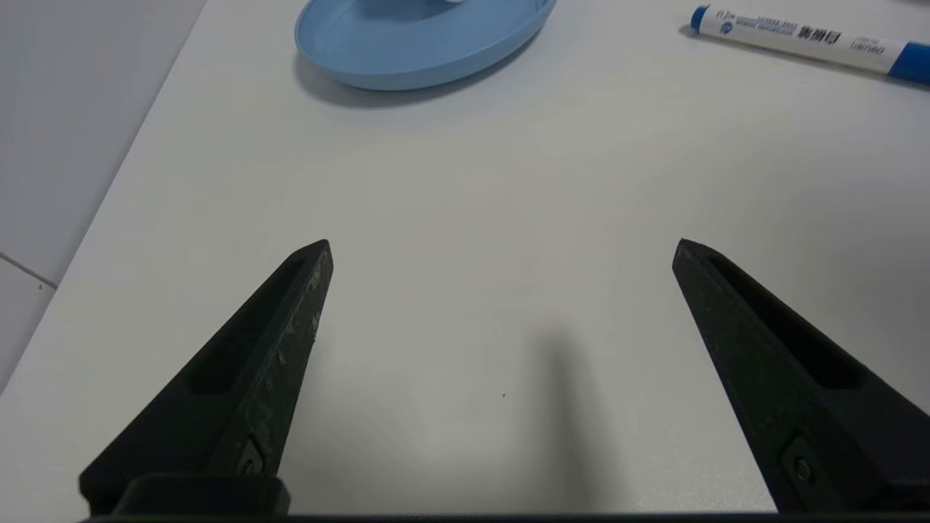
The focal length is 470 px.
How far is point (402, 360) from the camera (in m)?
0.198
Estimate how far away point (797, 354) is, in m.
0.087
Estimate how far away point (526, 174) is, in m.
0.248
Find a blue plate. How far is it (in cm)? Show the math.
Position in the image: (389, 44)
Endpoints: (297, 45), (522, 45)
Apparent size = 522 - 297 = 225 px
Real size ≈ 15.9 cm
Depth = focal length · real size / apparent size = 470 · 15.9 / 225 = 33.2 cm
